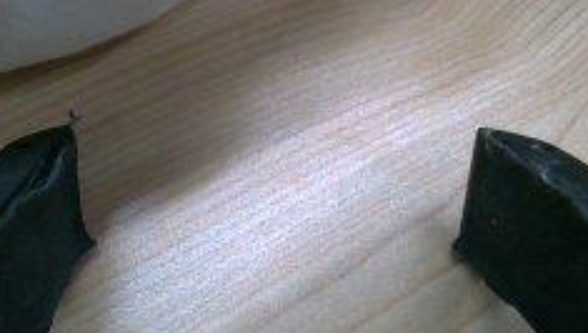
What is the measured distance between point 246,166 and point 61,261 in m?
0.043

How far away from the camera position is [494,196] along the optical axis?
0.086 m

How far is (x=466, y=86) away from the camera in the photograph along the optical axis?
4.92 inches

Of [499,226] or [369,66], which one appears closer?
[499,226]

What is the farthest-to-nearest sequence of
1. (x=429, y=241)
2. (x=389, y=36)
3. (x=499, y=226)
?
(x=389, y=36)
(x=429, y=241)
(x=499, y=226)

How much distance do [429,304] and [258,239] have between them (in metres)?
0.033

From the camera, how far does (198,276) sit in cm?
9.9

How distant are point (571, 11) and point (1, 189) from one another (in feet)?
0.433

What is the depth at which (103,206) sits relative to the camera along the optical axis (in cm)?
10.3

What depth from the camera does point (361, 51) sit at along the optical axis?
4.97 inches

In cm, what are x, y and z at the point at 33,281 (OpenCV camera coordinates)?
(-3.5, 1.6, 6.9)

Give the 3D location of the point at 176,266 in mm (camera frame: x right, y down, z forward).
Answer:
(-22, 19, 99)

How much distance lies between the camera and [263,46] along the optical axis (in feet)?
0.408

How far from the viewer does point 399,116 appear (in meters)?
0.120

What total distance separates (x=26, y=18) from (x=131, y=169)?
0.126 ft

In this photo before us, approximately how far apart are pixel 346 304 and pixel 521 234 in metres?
0.034

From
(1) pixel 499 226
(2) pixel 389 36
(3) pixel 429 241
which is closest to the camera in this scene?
(1) pixel 499 226

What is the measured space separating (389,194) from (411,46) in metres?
0.038

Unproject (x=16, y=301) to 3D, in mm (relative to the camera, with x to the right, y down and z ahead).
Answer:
(-35, 17, 64)

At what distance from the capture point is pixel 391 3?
134 mm

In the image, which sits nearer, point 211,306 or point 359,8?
point 211,306

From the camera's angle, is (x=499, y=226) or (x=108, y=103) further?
(x=108, y=103)

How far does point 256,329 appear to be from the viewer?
0.096 metres
